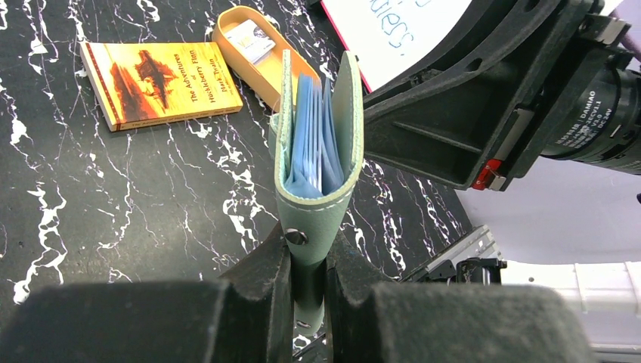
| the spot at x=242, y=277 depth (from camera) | 8 cm. |
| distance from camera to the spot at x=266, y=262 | 9 cm. |
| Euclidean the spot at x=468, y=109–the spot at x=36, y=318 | 18 cm. |
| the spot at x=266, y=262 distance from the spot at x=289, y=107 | 5 cm. |
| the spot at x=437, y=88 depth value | 16 cm. |
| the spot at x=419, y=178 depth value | 70 cm. |
